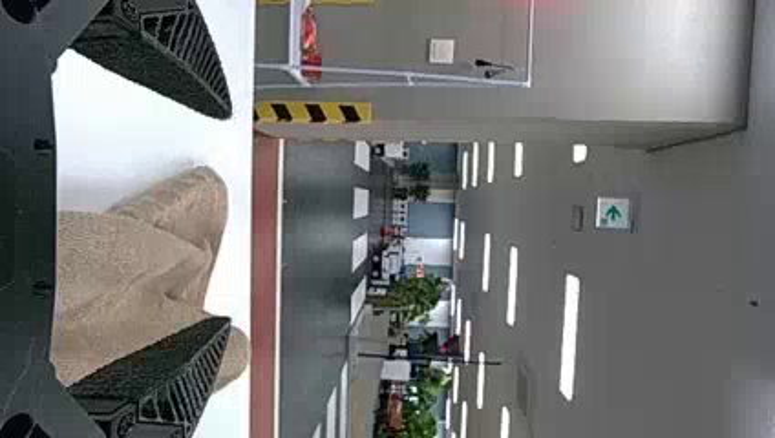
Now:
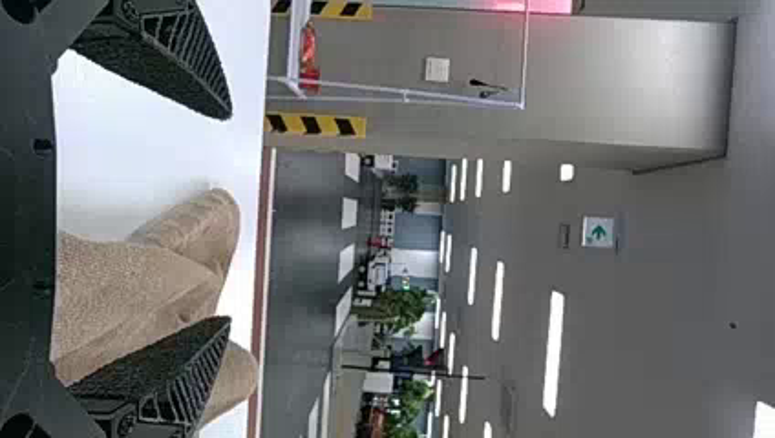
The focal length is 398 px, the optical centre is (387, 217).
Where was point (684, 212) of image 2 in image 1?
[702, 189]
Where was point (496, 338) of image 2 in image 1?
[511, 323]
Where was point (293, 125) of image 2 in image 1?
[298, 113]
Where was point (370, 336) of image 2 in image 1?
[386, 325]
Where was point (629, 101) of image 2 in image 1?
[642, 75]
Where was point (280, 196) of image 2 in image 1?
[290, 187]
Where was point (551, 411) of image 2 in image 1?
[567, 395]
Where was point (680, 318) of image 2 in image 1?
[699, 298]
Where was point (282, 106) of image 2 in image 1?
[286, 95]
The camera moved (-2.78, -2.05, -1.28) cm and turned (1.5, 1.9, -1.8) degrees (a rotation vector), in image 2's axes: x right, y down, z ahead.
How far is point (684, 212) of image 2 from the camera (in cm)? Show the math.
In image 1: (702, 189)
Lens distortion: small
With the camera's turn undone = (702, 189) rotated by (-1.5, -1.9, 1.8) degrees = (681, 209)
Shift in x = 681 − 684 = -3 px, too small to triangulate
Depth by eye ≈ 232.0 cm
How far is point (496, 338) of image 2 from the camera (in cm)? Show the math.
In image 1: (511, 323)
Lens distortion: small
With the camera's turn undone = (511, 323) rotated by (-1.5, -1.9, 1.8) degrees = (494, 337)
Shift in x = 494 − 496 = -2 px, too small to triangulate
Depth by eye ≈ 627.7 cm
